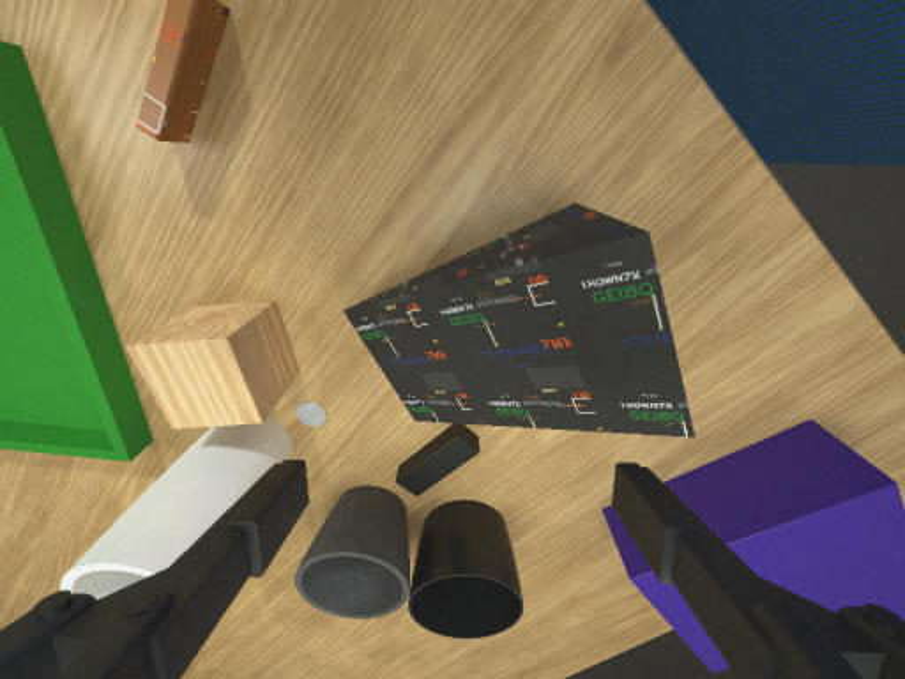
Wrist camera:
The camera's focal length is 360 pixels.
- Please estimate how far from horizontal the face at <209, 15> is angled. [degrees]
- 90 degrees
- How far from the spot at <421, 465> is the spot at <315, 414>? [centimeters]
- 8 cm
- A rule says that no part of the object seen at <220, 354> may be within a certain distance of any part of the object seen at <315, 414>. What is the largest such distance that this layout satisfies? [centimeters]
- 2 cm
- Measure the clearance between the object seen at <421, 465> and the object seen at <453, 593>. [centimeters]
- 3 cm
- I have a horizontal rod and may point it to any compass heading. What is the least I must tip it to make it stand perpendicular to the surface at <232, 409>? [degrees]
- 90 degrees
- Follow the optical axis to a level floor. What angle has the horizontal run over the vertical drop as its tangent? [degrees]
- 27 degrees
